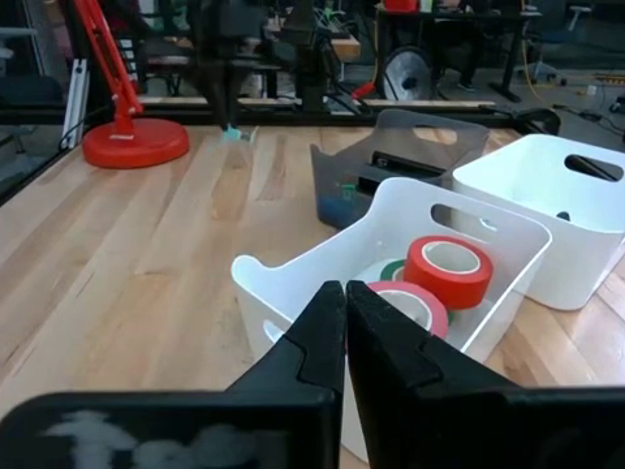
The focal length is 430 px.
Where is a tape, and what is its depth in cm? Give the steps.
Location: (455, 266)
Endpoints: (408, 258), (487, 285)
Apparent span = sqrt((487 - 408)**2 + (285 - 258)**2) = 83 px
True span ~ 5.4 cm
Distance = focal length * true span / apparent span = 430 * 5.4 / 83 = 28.0 cm
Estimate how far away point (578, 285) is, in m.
0.328
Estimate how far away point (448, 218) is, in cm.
36.4
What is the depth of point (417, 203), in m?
0.366
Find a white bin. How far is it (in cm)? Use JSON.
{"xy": [380, 242], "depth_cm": 37.6}
